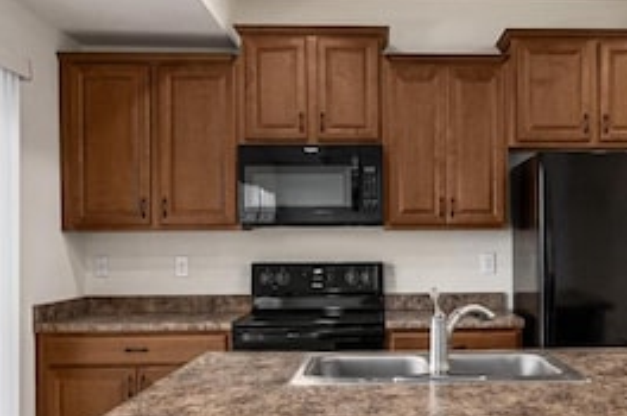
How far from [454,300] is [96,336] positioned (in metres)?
1.78

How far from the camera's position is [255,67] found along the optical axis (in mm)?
3808

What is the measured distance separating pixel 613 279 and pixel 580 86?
104 centimetres

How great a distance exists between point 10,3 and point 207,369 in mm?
2077

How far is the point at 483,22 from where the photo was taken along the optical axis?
405cm

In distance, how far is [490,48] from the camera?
159 inches

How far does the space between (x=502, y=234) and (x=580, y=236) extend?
0.82m

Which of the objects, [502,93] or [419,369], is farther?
[502,93]

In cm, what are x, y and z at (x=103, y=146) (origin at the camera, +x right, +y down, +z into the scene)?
(-102, -31, 389)

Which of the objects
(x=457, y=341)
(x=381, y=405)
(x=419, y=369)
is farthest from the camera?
(x=457, y=341)

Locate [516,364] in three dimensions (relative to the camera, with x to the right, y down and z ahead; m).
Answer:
(0.61, 0.47, 2.16)

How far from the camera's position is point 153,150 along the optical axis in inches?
152

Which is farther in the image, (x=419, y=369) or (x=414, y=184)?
(x=414, y=184)

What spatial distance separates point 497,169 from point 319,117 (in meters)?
0.94

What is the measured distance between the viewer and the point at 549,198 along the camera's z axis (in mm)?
3183

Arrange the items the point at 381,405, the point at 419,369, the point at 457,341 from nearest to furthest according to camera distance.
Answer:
1. the point at 381,405
2. the point at 419,369
3. the point at 457,341

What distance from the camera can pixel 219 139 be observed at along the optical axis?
3.84m

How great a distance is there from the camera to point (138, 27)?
3.76 meters

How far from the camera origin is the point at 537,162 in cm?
325

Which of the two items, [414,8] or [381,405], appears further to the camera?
[414,8]

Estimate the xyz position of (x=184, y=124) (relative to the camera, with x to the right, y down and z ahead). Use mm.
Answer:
(-623, -416, 3861)

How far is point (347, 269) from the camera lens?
401cm

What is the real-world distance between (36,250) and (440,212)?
1.93 m
